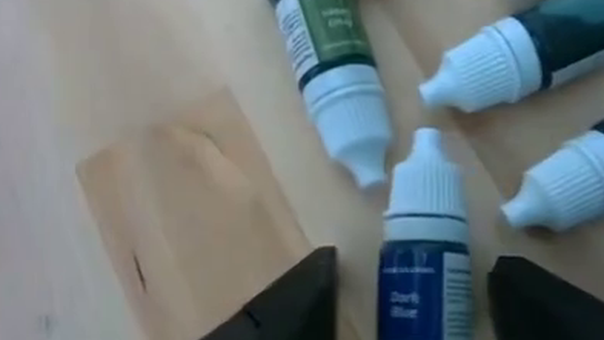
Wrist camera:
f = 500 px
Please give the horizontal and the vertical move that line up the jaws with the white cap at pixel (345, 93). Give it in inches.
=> 0.6 inches left and 1.5 inches up.
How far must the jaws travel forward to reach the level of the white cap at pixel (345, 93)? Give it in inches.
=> About 0.3 inches, forward only.
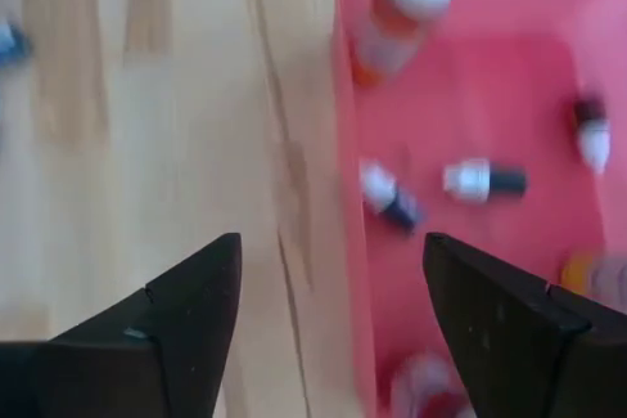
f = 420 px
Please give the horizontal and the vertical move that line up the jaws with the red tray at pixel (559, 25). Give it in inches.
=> 6.3 inches right and 2.4 inches up.
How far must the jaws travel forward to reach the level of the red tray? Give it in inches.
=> About 8.0 inches, forward only.
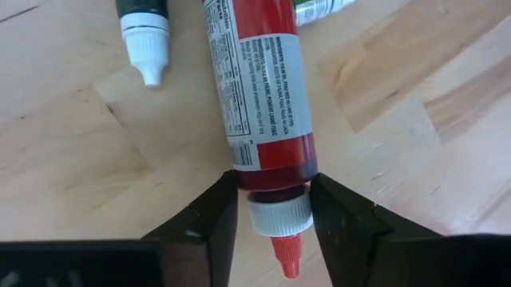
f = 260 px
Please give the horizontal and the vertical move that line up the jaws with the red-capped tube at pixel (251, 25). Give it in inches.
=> 0.5 inches left and 2.5 inches up.
